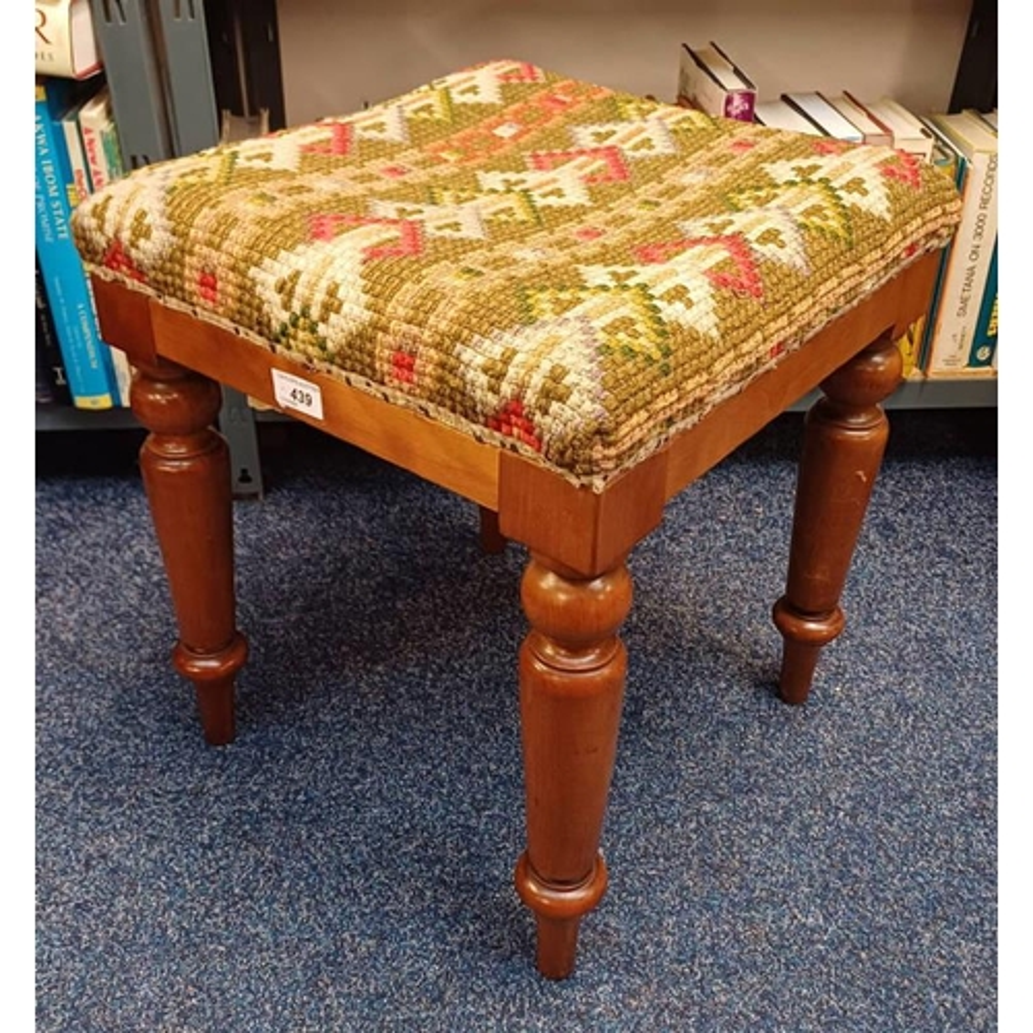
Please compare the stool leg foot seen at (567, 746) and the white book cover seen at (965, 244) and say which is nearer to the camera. The stool leg foot.
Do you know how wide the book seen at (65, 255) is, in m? 0.03 m.
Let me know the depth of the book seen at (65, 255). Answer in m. 1.63 m.
